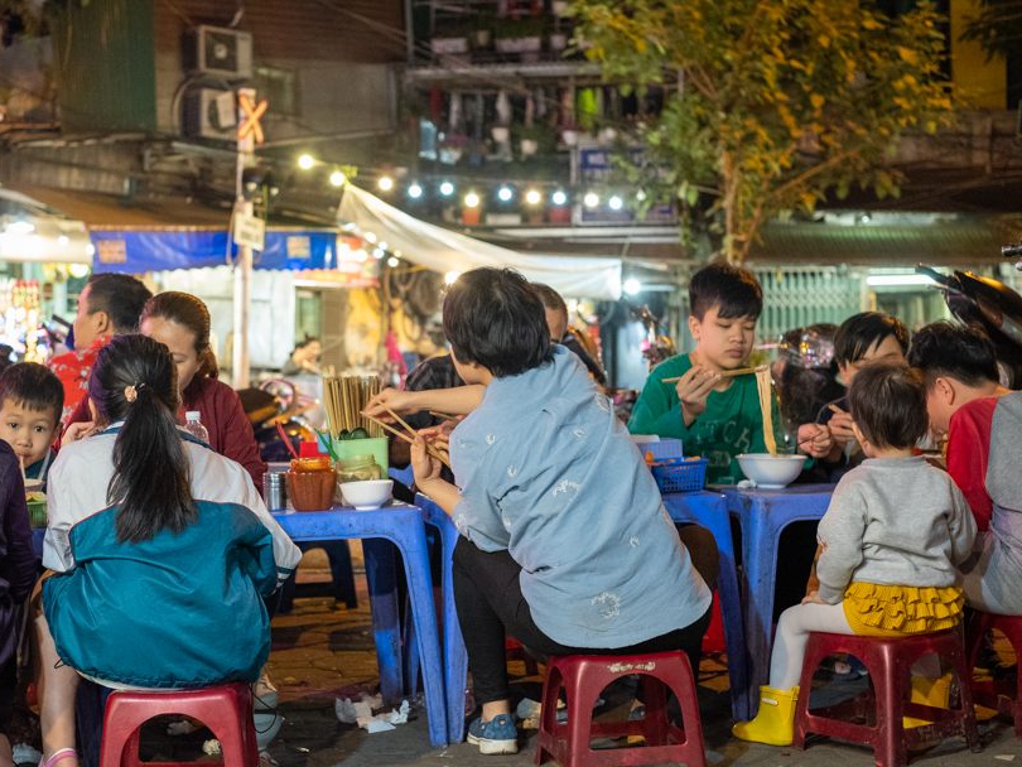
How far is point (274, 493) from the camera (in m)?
3.49
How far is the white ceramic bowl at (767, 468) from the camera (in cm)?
377.9
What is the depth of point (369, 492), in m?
3.45
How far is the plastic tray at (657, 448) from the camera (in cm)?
375.4
